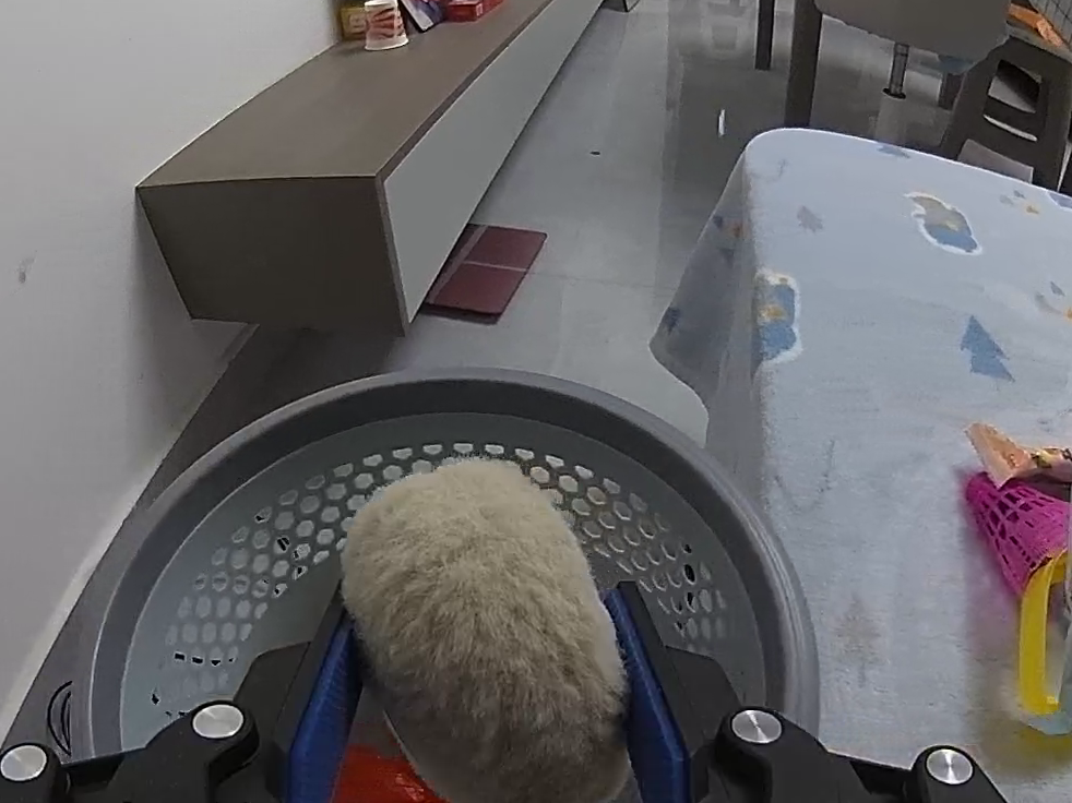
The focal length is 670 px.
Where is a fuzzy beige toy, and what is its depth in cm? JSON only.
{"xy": [496, 664], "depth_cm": 9.0}
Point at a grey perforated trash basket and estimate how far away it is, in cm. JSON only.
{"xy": [228, 572], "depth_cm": 28.9}
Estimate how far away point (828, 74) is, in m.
2.086
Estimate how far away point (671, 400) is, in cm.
91.1
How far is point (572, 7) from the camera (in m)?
1.463
